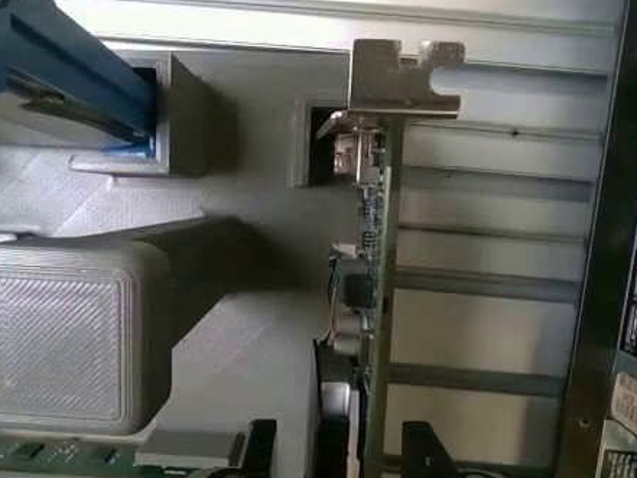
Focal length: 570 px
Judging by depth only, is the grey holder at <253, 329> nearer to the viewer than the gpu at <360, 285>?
No.

